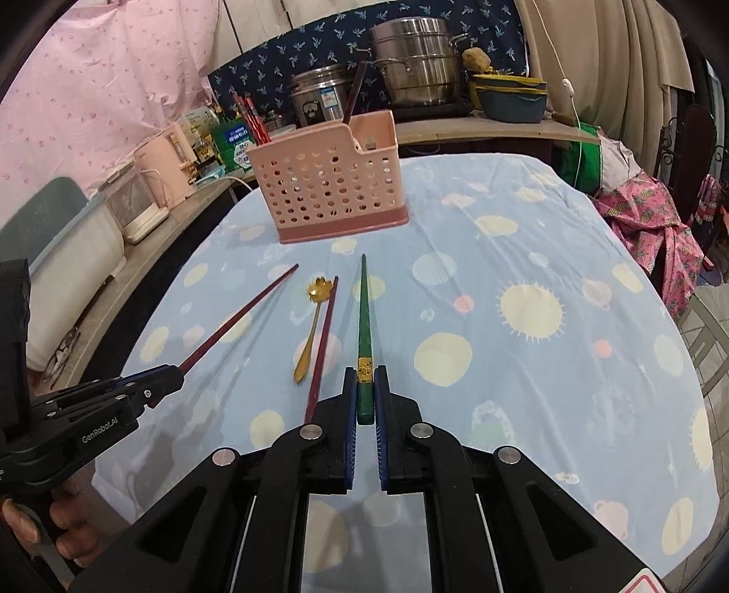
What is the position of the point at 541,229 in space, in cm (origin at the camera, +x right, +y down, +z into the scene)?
(21.6, -9.5, 29.1)

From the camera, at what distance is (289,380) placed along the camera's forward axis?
0.756 feet

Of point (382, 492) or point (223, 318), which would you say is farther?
point (223, 318)

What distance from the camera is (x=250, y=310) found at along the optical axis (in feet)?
0.997

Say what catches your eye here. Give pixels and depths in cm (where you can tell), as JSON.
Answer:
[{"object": "spoon", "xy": [304, 360], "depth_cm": 23.9}, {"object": "rice cooker", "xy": [324, 96], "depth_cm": 77.2}, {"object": "basket", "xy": [333, 183], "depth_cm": 31.7}, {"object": "green chopstick", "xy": [363, 310]}]

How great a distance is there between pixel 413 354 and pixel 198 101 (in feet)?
4.893

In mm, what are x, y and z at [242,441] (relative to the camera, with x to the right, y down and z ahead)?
(-102, 110, 197)

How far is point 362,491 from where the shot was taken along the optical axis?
15.6 centimetres

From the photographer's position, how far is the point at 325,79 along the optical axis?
742 millimetres

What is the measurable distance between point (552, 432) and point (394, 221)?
301mm

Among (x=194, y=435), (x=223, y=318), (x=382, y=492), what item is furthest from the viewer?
(x=223, y=318)

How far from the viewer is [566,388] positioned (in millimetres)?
166

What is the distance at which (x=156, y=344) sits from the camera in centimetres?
30.6

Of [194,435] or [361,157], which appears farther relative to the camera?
[361,157]

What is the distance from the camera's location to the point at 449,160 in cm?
49.6

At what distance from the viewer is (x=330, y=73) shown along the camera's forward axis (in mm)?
733

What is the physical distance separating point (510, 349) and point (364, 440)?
130 millimetres

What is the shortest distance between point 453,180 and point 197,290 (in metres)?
0.441
